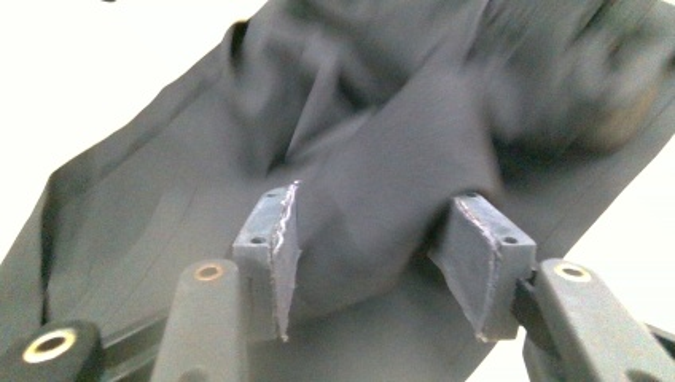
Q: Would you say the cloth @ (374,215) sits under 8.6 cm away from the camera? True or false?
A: false
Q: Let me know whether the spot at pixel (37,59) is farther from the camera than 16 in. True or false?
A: false
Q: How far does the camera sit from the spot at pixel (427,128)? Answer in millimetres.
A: The spot at pixel (427,128) appears at a camera distance of 116 mm.
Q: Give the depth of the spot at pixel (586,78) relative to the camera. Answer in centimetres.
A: In this image, the depth of the spot at pixel (586,78) is roughly 13.0 cm.
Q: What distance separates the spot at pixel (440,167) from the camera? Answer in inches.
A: The z-distance from the camera to the spot at pixel (440,167) is 4.1 in.
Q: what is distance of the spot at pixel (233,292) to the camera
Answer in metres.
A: The spot at pixel (233,292) lies at roughly 0.062 m from the camera.
